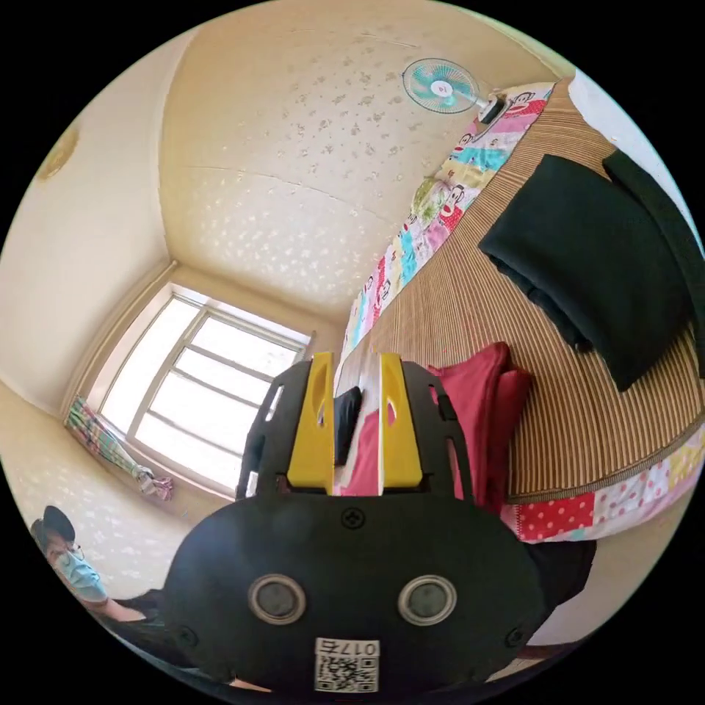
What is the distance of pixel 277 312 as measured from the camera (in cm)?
244.5

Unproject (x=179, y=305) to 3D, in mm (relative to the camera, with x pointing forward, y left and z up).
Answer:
(2310, 2514, 766)

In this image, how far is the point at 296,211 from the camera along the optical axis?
1525 mm

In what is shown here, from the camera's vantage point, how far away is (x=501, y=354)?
0.310 meters

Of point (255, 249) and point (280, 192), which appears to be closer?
point (280, 192)

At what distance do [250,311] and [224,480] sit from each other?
193.5 centimetres

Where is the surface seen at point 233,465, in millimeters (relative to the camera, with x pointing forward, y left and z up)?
(1650, 1161, -1051)

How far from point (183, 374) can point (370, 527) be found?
2752 millimetres

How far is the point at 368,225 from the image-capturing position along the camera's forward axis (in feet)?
5.031

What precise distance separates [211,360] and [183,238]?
165.6 centimetres

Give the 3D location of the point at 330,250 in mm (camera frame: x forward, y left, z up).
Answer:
(1804, 207, 1030)

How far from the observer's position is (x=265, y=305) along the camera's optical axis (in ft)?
7.994

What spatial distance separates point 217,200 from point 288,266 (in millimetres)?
1074

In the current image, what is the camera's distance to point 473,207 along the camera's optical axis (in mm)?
574

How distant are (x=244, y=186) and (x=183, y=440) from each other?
99.58 inches

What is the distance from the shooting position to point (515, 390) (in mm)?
252

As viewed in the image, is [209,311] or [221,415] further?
[209,311]

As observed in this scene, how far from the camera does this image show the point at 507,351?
310 mm

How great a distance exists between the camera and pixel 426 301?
2.412 ft

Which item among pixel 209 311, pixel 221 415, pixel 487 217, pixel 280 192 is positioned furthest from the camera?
pixel 209 311

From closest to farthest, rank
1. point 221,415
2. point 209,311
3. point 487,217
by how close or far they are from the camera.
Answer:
point 487,217 → point 221,415 → point 209,311

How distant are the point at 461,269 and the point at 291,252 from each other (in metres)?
1.815

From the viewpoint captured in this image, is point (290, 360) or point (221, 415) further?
point (290, 360)
